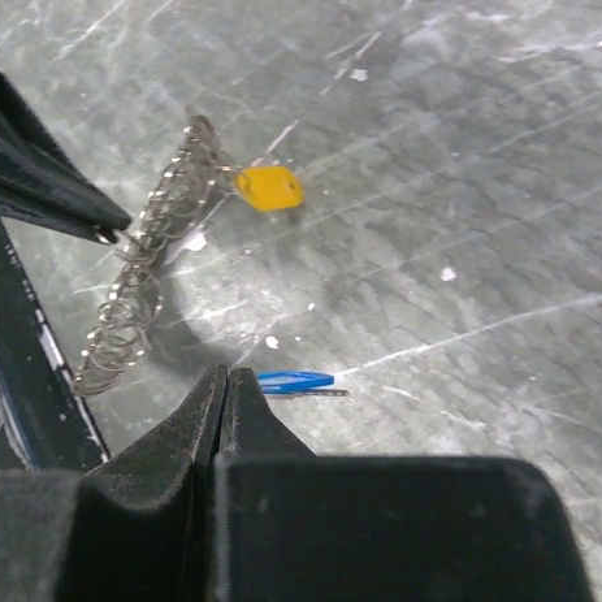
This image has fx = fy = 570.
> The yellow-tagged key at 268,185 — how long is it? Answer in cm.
Around 3 centimetres, longest side.
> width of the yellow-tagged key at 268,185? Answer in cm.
It's about 2 centimetres across.
